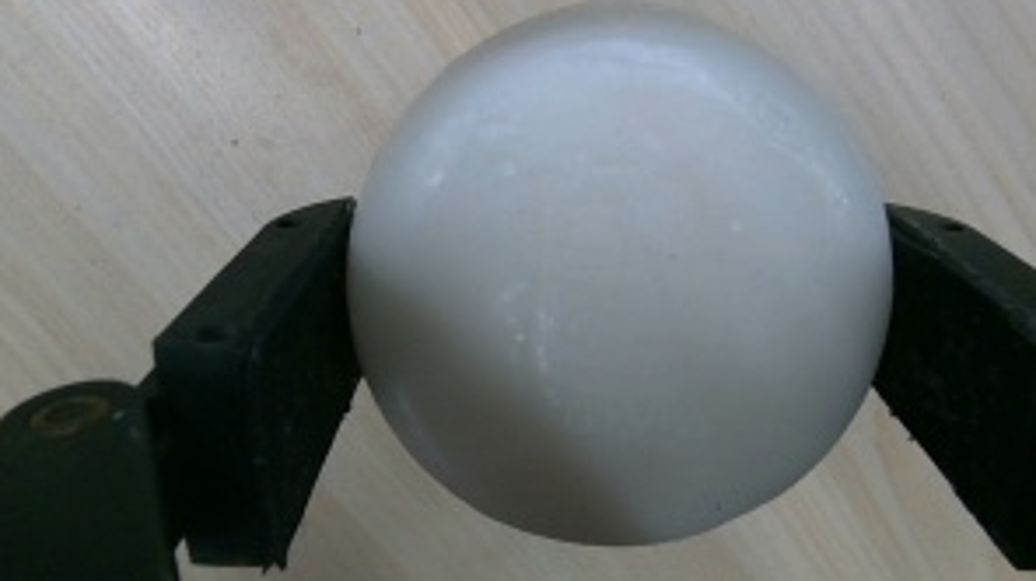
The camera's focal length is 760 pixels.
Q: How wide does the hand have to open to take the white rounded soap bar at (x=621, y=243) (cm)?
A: 5.6
